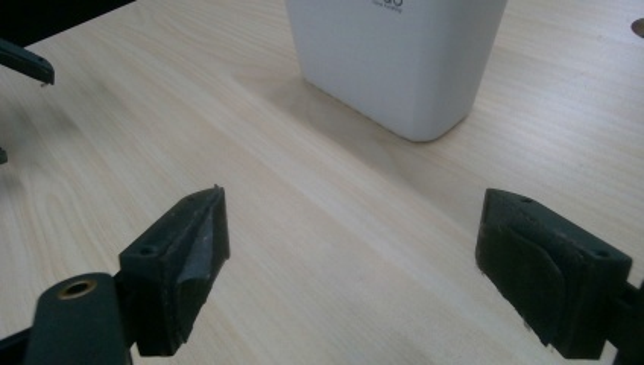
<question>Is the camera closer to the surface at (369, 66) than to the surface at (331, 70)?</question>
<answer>Yes.</answer>
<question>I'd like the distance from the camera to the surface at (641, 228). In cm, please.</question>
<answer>17.7 cm.</answer>
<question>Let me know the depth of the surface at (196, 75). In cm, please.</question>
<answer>32.1 cm.</answer>
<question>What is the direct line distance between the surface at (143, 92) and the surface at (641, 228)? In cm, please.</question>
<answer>38.5 cm.</answer>
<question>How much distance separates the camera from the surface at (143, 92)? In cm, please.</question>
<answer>31.4 cm.</answer>
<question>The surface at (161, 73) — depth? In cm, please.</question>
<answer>33.1 cm.</answer>
